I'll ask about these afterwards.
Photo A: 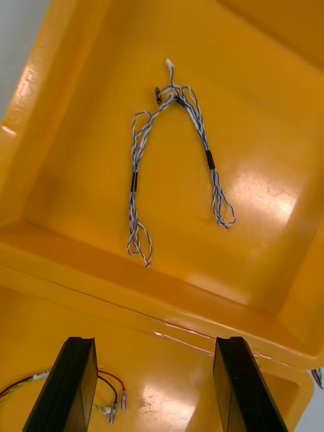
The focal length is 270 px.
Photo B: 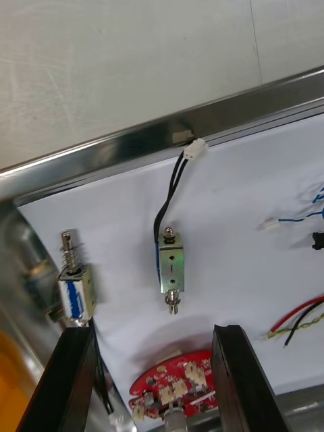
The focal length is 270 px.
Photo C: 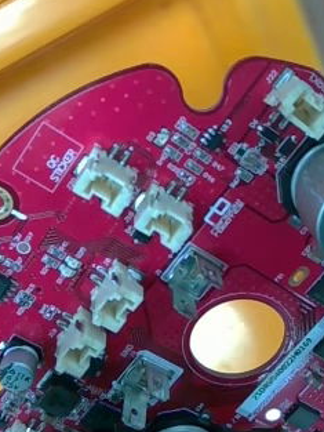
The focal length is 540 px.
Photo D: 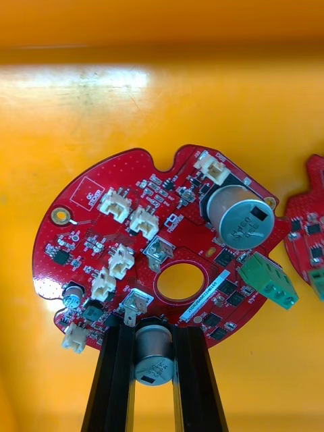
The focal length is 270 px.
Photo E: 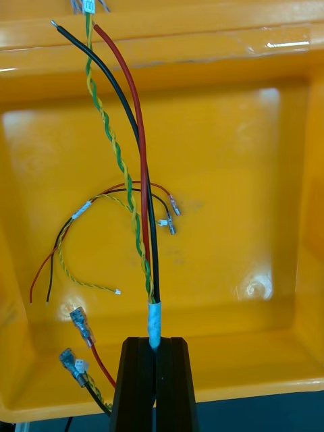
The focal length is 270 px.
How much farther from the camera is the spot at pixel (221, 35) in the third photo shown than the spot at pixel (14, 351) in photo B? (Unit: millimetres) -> 65 mm
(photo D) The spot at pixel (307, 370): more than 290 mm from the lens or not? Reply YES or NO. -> NO
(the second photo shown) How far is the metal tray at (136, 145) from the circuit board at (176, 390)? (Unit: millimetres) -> Roughly 165 mm
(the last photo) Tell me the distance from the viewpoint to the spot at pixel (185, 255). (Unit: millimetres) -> Roughly 277 mm
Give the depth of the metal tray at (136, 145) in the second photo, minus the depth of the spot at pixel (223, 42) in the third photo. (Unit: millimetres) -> -105 mm
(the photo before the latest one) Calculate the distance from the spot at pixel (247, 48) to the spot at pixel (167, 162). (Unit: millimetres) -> Roughly 54 mm
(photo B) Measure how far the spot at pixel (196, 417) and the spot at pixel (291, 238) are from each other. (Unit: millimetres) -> Roughly 169 mm
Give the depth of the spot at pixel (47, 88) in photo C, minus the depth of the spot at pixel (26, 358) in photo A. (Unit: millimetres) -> -48 mm
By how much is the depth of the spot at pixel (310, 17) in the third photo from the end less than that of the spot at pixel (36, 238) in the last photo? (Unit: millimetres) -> 48 mm
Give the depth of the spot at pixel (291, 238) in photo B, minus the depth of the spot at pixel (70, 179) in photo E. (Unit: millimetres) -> -91 mm
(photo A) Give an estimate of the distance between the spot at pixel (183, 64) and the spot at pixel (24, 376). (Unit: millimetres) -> Roughly 352 mm
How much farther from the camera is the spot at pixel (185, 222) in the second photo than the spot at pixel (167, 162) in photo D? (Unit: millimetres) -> 31 mm
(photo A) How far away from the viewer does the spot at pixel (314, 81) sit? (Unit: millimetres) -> Roughly 278 mm
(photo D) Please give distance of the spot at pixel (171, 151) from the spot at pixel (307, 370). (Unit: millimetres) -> Roughly 163 mm
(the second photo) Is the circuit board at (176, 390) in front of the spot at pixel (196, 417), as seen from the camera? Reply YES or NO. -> YES
